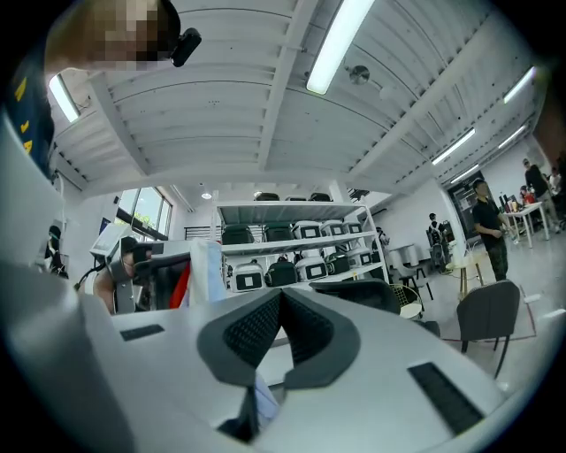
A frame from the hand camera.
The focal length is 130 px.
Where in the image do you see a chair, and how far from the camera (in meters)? (354, 292), 0.4 meters
